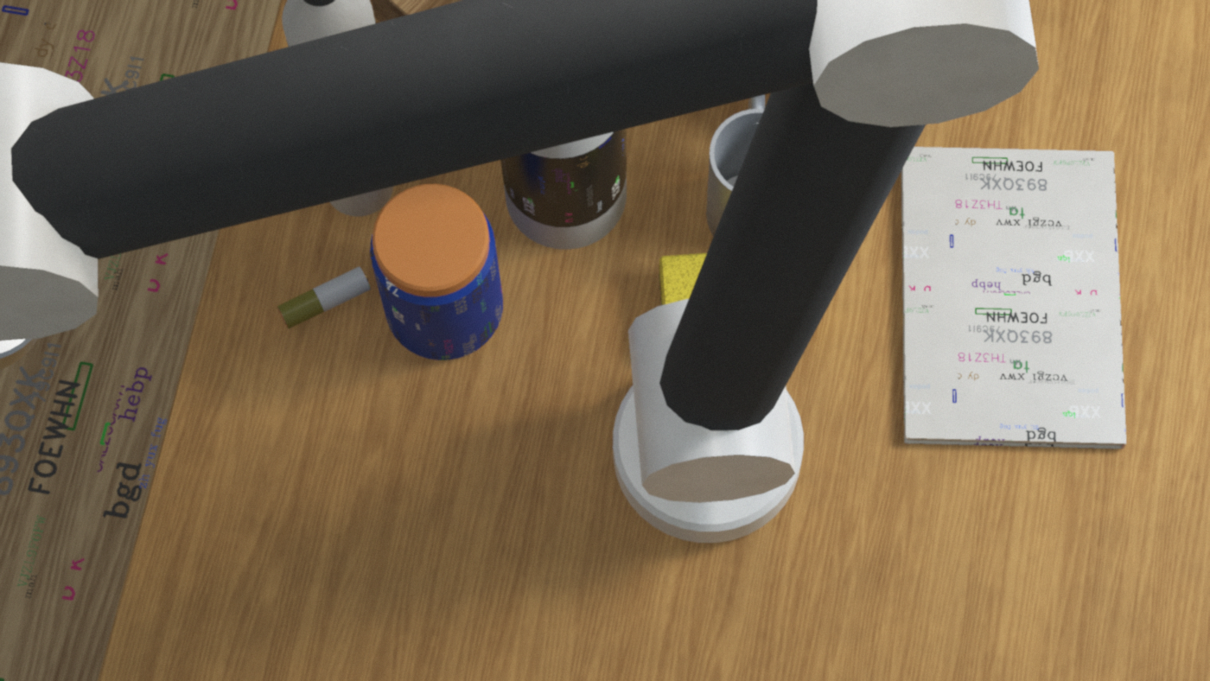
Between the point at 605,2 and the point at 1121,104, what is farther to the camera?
the point at 1121,104

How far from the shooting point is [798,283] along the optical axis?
4.537 ft

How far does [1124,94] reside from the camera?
1863 millimetres

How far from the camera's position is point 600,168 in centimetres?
171.7

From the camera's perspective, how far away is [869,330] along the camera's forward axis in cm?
180.0

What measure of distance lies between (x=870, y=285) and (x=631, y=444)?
0.22 metres

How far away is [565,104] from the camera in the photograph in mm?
1157

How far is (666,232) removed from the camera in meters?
1.83

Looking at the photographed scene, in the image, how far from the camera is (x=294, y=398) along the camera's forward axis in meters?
1.79

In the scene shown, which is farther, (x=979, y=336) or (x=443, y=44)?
(x=979, y=336)

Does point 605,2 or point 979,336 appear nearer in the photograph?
point 605,2

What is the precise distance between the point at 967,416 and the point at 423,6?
1.601 feet

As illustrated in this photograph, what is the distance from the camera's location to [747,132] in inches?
69.91

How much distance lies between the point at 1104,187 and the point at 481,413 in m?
0.47

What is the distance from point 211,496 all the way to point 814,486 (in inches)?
16.45

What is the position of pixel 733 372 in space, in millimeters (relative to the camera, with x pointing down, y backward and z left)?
(19, -1514, -76)

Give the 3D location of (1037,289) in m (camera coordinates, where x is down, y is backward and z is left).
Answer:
(-0.036, -1.796, -0.305)

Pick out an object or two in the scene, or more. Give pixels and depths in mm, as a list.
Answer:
- battery (324, 297): 1796 mm
